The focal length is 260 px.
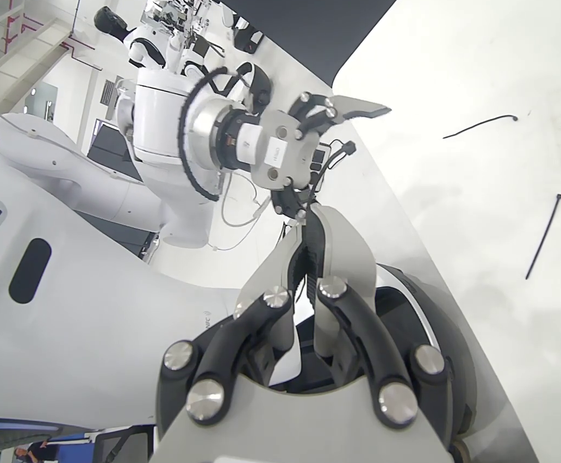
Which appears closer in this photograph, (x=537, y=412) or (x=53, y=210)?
(x=537, y=412)

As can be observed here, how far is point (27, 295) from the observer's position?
0.787 ft

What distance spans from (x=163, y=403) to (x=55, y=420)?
0.312 m

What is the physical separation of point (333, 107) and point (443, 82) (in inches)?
12.14

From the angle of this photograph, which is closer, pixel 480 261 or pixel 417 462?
pixel 417 462

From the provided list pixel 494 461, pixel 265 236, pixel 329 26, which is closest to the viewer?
pixel 494 461

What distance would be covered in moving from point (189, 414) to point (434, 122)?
46.8cm

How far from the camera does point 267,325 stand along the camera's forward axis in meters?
0.081

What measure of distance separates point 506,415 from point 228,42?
4720 mm

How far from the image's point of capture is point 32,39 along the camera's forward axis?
178.49 inches

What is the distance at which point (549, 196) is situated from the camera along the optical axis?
252mm

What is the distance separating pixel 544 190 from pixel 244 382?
0.364m

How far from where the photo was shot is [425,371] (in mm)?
65

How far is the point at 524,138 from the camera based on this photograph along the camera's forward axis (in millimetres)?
283

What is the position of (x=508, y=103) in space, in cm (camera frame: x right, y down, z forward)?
(29.7, -16.5, 30.5)

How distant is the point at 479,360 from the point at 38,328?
3.459ft

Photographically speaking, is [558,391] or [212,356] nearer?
[212,356]

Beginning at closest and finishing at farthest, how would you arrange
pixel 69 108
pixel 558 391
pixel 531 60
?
1. pixel 558 391
2. pixel 531 60
3. pixel 69 108

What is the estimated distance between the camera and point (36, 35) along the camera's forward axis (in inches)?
180.58

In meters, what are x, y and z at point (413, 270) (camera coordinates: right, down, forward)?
(0.546, 0.155, 1.019)

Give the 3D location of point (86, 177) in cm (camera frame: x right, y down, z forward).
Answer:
(-30.1, -8.4, 41.5)

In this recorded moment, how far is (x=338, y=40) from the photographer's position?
4.529 ft

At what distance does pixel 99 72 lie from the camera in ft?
15.598
